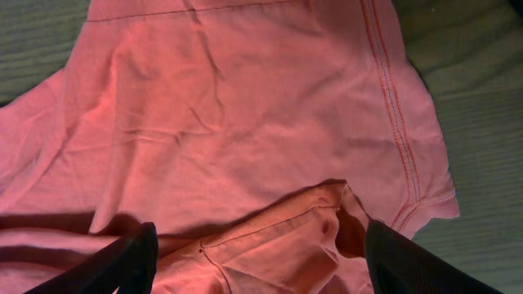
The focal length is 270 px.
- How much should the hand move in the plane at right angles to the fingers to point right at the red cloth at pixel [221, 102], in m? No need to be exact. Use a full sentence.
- The in-plane displacement between the gripper axis and the red cloth at pixel [221, 102] amounts to 0.03 metres to the left and 0.02 metres up.
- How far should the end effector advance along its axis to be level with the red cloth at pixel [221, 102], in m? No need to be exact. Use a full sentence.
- The approach depth from the fingertips to the red cloth at pixel [221, 102] is about 0.13 metres.
